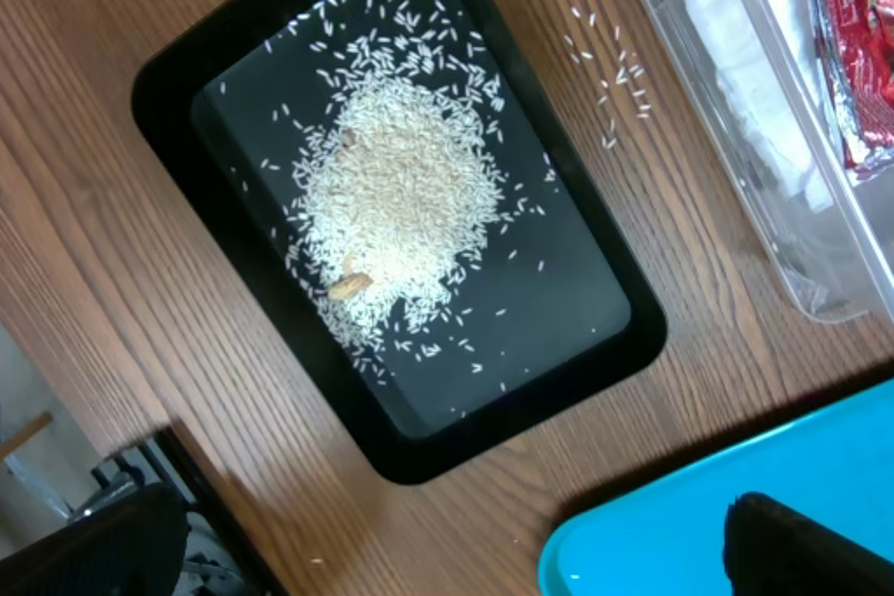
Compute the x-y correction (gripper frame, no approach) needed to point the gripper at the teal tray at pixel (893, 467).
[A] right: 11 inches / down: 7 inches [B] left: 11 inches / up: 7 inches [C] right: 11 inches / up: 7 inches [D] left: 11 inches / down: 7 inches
[A] right: 11 inches / down: 7 inches

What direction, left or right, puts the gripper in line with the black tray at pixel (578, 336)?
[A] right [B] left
[A] right

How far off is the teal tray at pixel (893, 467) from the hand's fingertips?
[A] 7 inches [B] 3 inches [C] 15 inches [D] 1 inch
[C] 15 inches

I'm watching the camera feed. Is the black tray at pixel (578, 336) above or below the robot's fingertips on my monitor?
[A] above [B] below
[A] above

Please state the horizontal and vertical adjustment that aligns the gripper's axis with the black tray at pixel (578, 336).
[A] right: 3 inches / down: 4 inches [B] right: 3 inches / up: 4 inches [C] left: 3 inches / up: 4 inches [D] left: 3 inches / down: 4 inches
[A] right: 3 inches / down: 4 inches

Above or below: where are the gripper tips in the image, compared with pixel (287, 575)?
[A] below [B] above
[B] above

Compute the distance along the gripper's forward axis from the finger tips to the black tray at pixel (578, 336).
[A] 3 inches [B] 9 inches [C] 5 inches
[B] 9 inches

